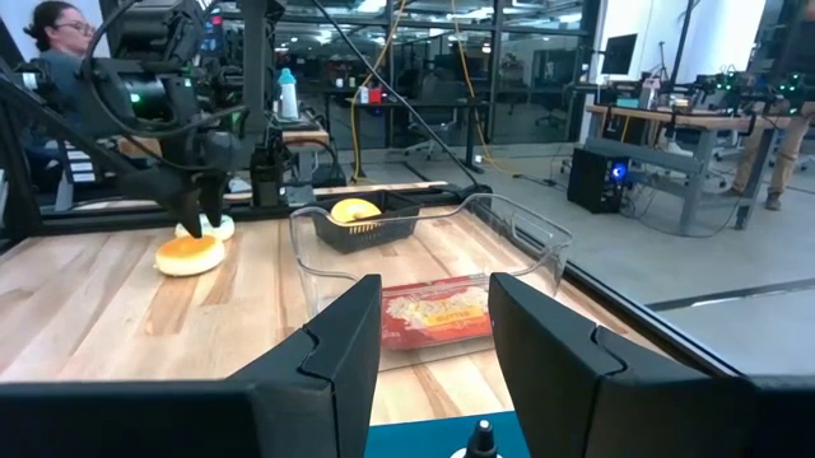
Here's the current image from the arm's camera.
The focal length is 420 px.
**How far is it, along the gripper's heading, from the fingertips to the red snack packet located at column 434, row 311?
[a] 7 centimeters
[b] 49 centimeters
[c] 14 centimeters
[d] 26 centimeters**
[d] 26 centimeters

